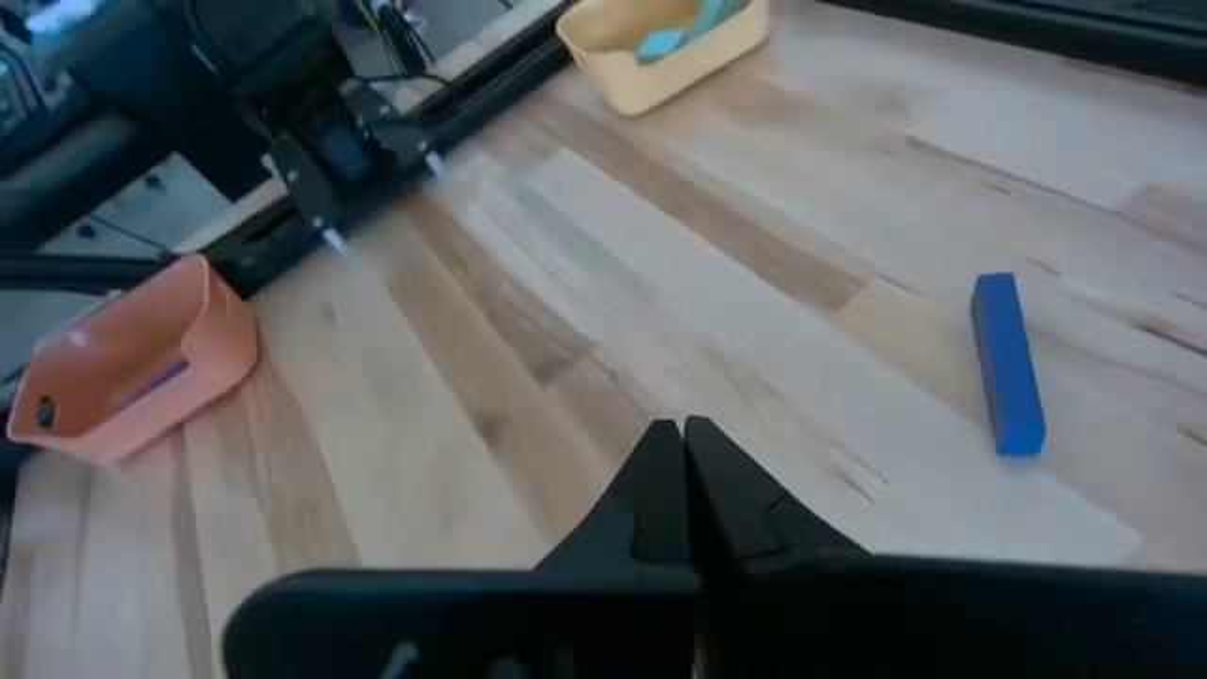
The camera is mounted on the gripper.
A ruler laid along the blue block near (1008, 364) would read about 8 cm.
